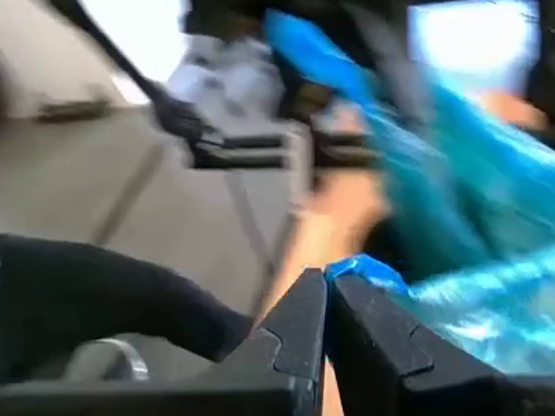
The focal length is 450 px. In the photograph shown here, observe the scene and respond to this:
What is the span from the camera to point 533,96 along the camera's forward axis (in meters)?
0.539

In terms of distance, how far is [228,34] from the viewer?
0.250 metres

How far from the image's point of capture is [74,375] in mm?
1043

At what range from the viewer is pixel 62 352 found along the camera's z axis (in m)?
0.968

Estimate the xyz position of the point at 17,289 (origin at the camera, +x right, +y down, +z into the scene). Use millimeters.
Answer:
(-557, 175, 953)

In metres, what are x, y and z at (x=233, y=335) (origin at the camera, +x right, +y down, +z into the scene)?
(-0.112, 0.329, 1.136)

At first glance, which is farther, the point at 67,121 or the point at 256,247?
the point at 67,121

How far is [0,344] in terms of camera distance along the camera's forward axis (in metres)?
0.919

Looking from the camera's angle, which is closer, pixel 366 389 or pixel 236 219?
pixel 366 389

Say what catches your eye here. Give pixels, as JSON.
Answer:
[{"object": "bag", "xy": [507, 227]}]

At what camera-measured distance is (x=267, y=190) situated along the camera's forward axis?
1.938m

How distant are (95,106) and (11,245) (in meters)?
2.230

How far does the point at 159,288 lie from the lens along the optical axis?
1.013 metres

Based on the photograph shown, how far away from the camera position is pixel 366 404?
7.1cm

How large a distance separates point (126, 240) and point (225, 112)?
89.3cm

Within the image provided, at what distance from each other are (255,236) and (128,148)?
121.7 cm

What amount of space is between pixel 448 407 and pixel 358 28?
222mm
